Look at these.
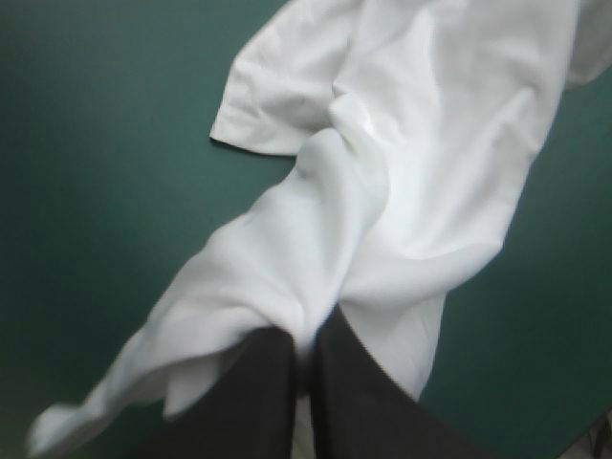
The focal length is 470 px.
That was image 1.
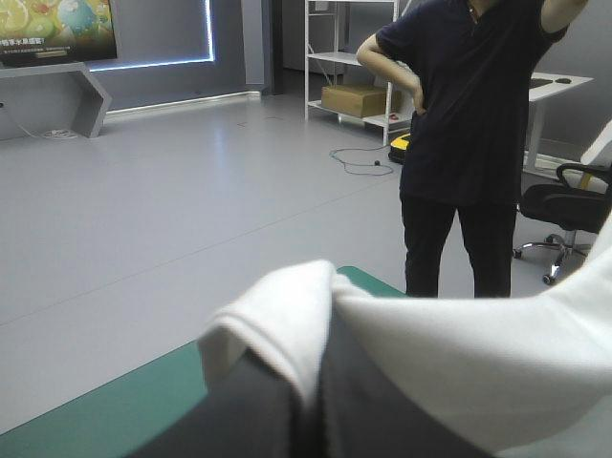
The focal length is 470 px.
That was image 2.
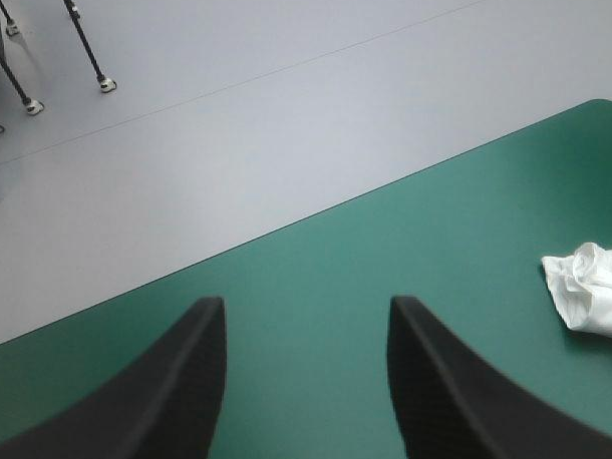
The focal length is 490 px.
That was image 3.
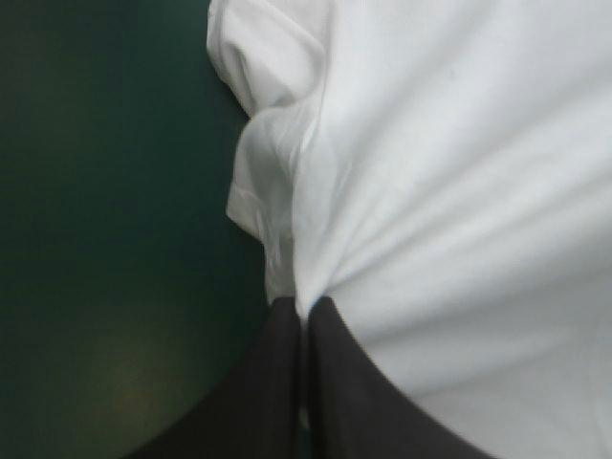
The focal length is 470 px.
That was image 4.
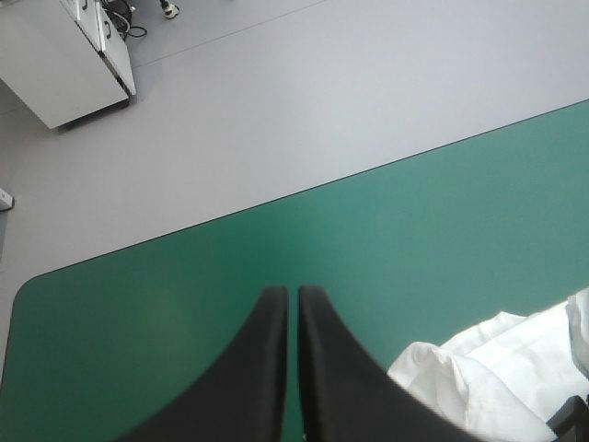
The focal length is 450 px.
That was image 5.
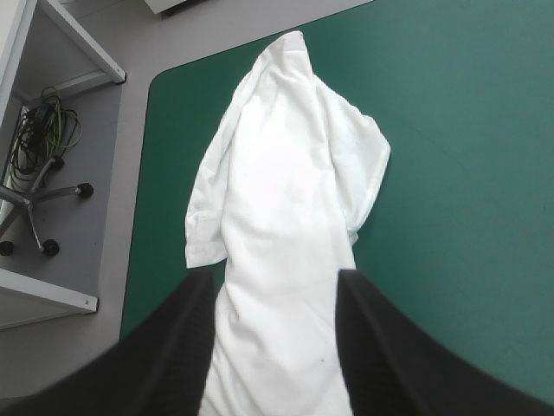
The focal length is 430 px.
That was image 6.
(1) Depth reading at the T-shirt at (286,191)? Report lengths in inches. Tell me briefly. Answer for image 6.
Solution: 19.4 inches or so.
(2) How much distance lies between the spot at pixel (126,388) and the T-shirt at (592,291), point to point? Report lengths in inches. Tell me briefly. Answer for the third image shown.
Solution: Just about 24.4 inches.
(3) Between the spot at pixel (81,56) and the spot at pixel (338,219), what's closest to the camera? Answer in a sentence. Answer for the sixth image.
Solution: The spot at pixel (338,219) sits closer.
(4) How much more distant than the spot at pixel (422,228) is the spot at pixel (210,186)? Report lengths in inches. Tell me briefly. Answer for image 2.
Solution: by 84.1 inches
